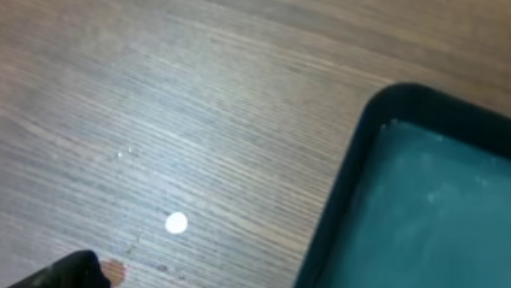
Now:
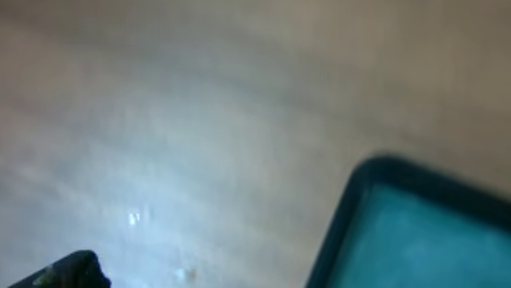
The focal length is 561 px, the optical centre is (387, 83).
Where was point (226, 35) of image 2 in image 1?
out of view
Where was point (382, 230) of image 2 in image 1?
[403, 171]
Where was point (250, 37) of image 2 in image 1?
out of view
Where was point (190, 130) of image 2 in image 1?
[175, 52]
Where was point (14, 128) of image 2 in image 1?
out of view
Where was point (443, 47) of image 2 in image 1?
out of view
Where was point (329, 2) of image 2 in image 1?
out of view
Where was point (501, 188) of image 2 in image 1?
out of view
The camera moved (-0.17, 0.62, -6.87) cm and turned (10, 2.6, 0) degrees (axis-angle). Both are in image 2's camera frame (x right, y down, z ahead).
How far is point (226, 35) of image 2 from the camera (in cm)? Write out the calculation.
In image 1: out of view, so can't triangulate
Estimated depth ≈ 43.3 cm
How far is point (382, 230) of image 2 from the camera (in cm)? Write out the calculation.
In image 1: (403, 171)
Lens distortion: small
Without the rotation = (403, 171) rotated by (-10, -2.6, 0) degrees = (378, 275)
Disparity in y = 275 - 230 = 45 px
Pixels from centre = 275 - 83 = 192 px
Depth = (focal length · move down - pixels from centre · move ahead) / disparity = (561 · 0.62 - 192 · (-6.87)) / 45 = (347.82 - (-1319.04)) / 45 = 1666.86 / 45 = 37.0 cm
